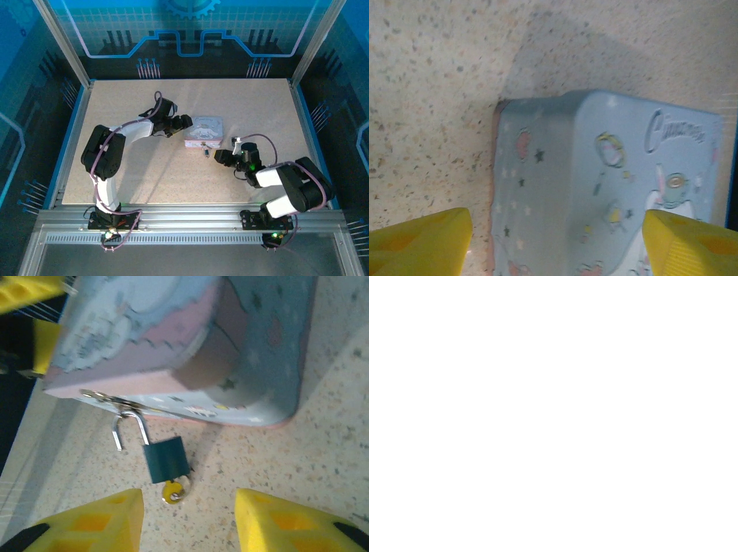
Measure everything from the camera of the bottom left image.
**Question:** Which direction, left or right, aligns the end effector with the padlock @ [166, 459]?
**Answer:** left

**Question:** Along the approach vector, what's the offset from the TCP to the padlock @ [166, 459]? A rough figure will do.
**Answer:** roughly 4 cm

